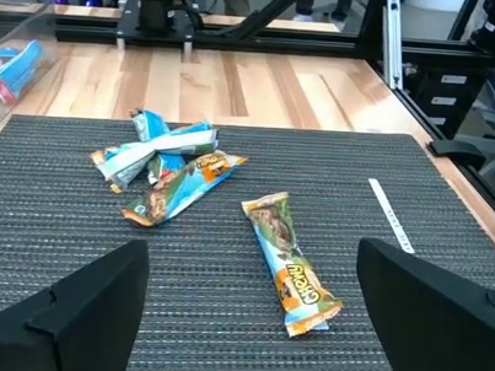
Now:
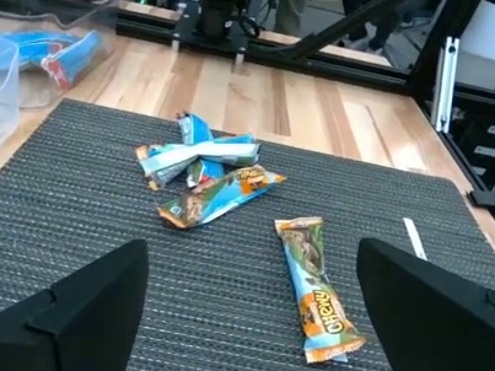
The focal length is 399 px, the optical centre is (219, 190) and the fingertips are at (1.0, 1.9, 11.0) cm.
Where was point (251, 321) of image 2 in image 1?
[230, 306]
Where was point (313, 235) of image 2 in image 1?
[280, 211]
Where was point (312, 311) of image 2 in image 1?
[288, 285]
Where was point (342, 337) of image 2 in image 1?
[319, 305]
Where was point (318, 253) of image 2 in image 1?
[288, 228]
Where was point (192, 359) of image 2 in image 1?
[176, 354]
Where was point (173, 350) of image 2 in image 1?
[156, 349]
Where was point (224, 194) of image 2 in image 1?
[187, 185]
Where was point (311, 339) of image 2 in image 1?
[290, 313]
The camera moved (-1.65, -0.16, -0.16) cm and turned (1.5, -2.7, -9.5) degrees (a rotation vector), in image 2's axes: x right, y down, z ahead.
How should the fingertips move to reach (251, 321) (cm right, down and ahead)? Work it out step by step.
Same point in image 1: (230, 306)
Lens distortion: small
Corrected for the turn = (230, 306) rotated by (-1.5, 2.7, 9.5) degrees = (229, 319)
Disparity in x = 229 - 251 = -22 px
Pixels from centre = 229 - 219 = 10 px
Depth = (focal length * move right - pixels from centre * move ahead) / disparity = (399 * (-1.65) - 10 * (-0.16)) / (-22) = (-658.35 - (-1.6)) / (-22) = -656.75 / (-22) = 29.9 cm
Right of the camera = (x - centre x) * depth / focal length = (251 - 219) * 29.9 / 399 = 2.4 cm
Down from the camera = (y - centre y) * depth / focal length = (321 - 190) * 29.9 / 399 = 9.8 cm
Offset = (right, down, depth) - fingertips = (2.4, 9.8, 29.9) - (1.0, 1.9, 11.0) = (1.4, 7.9, 18.9) cm
Between the fingers? no
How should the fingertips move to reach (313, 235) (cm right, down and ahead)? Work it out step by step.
Same point in image 1: (280, 211)
Lens distortion: small
Corrected for the turn = (280, 211) rotated by (-1.5, 2.7, 9.5) degrees = (294, 233)
Disparity in x = 294 - 313 = -19 px
Pixels from centre = 294 - 219 = 75 px
Depth = (focal length * move right - pixels from centre * move ahead) / disparity = (399 * (-1.65) - 75 * (-0.16)) / (-19) = (-658.35 - (-12)) / (-19) = -646.35 / (-19) = 34.0 cm
Right of the camera = (x - centre x) * depth / focal length = (313 - 219) * 34.0 / 399 = 8.0 cm
Down from the camera = (y - centre y) * depth / focal length = (235 - 190) * 34.0 / 399 = 3.8 cm
Offset = (right, down, depth) - fingertips = (8.0, 3.8, 34.0) - (1.0, 1.9, 11.0) = (7.0, 1.9, 23.0) cm
Between the fingers? no
